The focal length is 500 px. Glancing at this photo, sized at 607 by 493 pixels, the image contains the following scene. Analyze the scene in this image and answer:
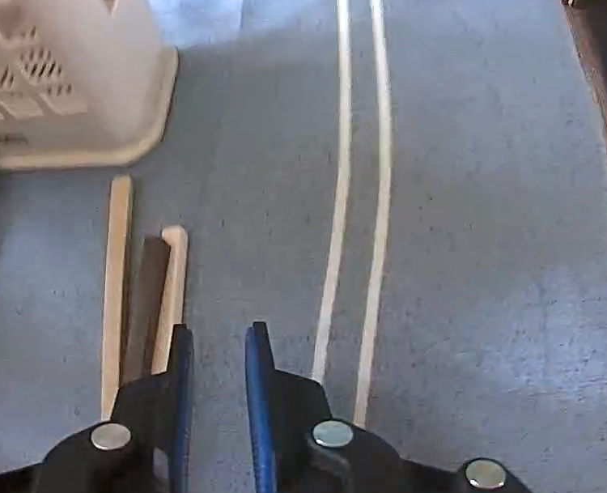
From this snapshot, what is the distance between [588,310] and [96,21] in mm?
170

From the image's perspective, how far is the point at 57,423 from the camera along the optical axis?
0.409 feet

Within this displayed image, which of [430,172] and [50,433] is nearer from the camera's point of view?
[50,433]

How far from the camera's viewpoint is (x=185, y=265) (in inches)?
5.94

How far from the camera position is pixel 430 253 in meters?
0.147

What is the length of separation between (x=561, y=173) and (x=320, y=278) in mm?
90

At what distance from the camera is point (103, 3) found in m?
0.127

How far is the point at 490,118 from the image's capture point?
16.3 cm

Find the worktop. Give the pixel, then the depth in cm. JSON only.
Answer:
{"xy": [500, 228], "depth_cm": 14.8}

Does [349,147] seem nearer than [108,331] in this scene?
No

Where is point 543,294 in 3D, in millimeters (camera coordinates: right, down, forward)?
(73, 15, 139)

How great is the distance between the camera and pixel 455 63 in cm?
17.2

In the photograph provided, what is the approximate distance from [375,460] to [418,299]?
7.3 centimetres

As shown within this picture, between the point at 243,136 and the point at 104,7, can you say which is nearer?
the point at 104,7

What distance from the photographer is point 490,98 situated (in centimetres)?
16.6

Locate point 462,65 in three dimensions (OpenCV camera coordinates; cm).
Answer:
(6.2, -6.6, 17.2)

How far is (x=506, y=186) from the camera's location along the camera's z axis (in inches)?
6.04

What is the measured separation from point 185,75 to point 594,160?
0.513 feet
